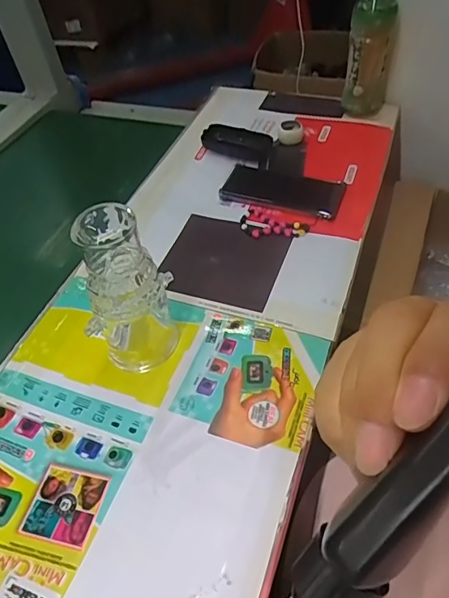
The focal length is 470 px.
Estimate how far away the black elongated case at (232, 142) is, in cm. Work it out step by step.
Edges: (201, 134), (270, 152)
Real size: about 11.0 cm
Size in pixels = sqrt((270 - 201)^2 + (152 - 134)^2) = 71 px
Depth = focal length * real size / size in pixels = 470 * 11.0 / 71 = 72.8 cm
